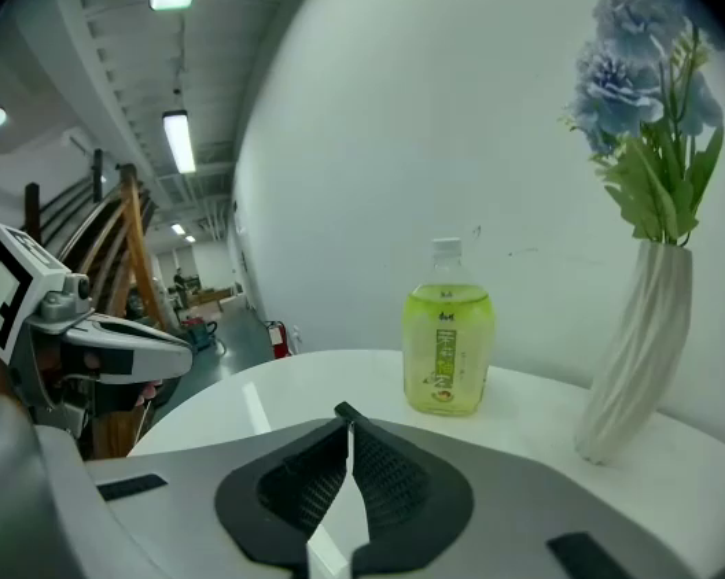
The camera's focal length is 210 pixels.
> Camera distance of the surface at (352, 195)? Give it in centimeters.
Estimated at 59.1 cm.
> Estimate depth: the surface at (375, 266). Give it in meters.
It's about 0.576 m away.
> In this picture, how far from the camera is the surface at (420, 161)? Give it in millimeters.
Roughly 389 mm.
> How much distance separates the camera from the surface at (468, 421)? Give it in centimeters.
That's 20.9 cm.
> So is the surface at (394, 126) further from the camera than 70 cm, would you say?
no
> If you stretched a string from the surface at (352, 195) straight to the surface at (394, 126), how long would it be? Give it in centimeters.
I'd say 22.4 cm.
